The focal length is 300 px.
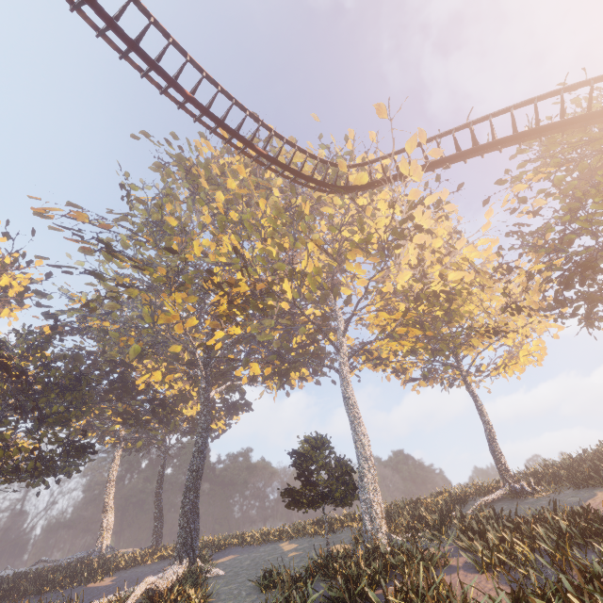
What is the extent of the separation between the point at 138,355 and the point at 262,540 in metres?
21.4

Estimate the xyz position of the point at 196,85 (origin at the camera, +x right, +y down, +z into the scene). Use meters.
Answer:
(-5.03, -10.35, 14.43)

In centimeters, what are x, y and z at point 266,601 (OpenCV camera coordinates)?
(-128, 1086, 1091)

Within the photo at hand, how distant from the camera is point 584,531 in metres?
10.3

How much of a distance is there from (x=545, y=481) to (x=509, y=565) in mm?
12629

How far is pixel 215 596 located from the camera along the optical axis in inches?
603

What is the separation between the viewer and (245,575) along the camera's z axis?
17.8 m

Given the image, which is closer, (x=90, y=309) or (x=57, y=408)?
(x=57, y=408)

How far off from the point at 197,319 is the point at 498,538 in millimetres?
21773

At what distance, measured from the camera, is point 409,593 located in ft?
29.2

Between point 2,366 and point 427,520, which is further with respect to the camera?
point 2,366

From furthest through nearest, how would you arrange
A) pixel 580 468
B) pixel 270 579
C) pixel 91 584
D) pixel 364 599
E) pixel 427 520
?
pixel 91 584, pixel 580 468, pixel 427 520, pixel 270 579, pixel 364 599

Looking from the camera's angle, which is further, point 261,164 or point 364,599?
point 261,164

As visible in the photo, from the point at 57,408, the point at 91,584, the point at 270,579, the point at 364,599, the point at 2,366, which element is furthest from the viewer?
the point at 91,584

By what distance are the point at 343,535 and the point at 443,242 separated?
79.0 ft

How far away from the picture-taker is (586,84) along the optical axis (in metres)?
13.0

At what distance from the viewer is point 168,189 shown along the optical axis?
31.9 meters

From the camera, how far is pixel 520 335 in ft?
86.2

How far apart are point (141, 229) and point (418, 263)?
72.2 feet

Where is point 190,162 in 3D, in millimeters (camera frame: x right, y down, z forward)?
(-11216, -14080, 30547)

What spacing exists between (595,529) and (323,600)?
9.70 m

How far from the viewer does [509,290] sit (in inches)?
826

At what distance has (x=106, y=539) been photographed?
34219 millimetres
